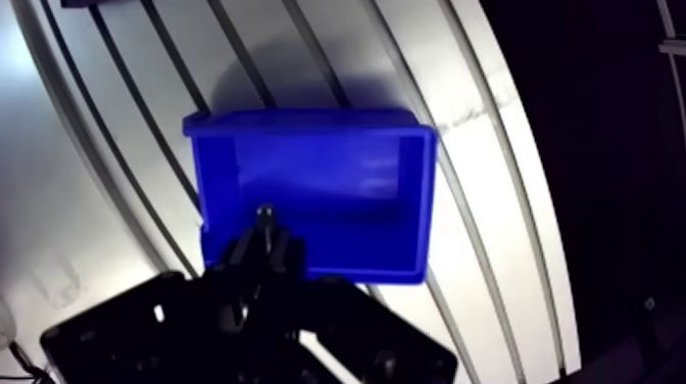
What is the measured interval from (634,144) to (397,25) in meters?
1.26

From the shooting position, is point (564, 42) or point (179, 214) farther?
point (564, 42)

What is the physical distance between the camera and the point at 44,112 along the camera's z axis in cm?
28.9

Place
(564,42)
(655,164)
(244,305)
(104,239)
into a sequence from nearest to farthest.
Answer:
(244,305) < (104,239) < (564,42) < (655,164)

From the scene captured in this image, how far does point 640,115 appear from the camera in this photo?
1017 mm

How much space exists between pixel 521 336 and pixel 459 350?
66mm

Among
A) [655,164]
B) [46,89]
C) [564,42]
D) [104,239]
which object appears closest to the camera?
[46,89]

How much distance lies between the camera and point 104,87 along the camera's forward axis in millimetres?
288

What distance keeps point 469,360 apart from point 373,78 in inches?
11.74

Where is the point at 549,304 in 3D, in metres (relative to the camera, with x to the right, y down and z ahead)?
(0.210, 0.102, 0.340)

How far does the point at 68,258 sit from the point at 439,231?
1.251 ft

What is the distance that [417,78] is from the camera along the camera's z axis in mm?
269

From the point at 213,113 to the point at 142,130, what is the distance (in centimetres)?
7.1

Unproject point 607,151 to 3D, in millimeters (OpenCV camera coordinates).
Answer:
(899, -171, 1076)

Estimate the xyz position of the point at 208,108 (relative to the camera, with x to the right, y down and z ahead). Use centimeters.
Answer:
(-10.5, -7.5, 29.7)

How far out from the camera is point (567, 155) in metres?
1.10

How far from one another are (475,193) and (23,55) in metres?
0.44

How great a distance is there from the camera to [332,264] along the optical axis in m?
0.26

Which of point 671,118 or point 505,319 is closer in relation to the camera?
point 505,319

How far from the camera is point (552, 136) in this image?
1.08 metres

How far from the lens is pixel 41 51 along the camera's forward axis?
0.27m

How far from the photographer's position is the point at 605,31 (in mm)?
934

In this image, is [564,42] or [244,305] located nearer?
[244,305]
